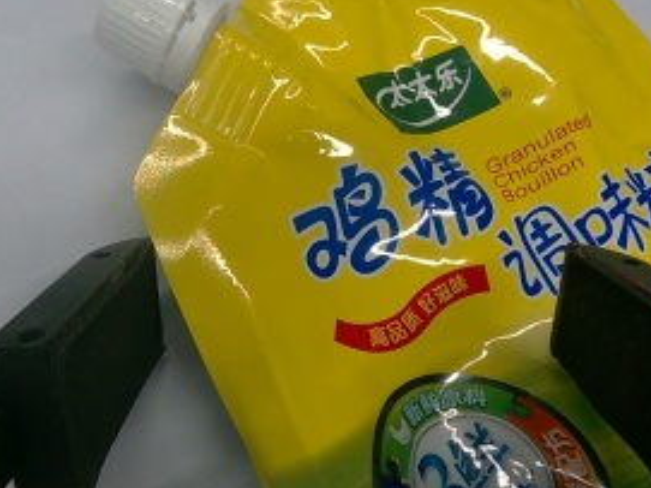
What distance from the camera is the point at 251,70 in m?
0.107

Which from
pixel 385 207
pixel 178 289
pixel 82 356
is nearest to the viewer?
pixel 82 356

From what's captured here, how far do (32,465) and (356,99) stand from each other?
93mm

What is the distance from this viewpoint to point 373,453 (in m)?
0.090

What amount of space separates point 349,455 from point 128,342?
41mm

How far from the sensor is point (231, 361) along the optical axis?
0.289 feet

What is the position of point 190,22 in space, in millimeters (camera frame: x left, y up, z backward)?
(27, 45, -103)

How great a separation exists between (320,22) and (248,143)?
0.041 meters

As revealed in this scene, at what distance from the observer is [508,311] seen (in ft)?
0.363

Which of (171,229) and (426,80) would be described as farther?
(426,80)

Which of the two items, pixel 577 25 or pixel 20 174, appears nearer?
pixel 20 174

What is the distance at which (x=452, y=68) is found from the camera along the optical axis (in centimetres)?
13.0

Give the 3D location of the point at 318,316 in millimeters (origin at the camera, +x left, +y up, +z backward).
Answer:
(1, -13, -97)

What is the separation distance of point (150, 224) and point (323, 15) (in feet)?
0.224

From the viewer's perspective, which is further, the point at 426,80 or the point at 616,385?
the point at 426,80

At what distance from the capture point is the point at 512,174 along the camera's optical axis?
123mm

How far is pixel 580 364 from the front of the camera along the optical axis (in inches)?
3.41

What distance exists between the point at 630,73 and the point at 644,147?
1.01 inches

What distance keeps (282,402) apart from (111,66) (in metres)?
0.087

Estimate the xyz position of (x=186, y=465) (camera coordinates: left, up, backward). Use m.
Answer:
(0.025, -0.040, -0.093)

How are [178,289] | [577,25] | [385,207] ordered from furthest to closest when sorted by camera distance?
1. [577,25]
2. [385,207]
3. [178,289]

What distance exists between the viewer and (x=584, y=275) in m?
0.085

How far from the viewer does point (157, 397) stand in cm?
9.6
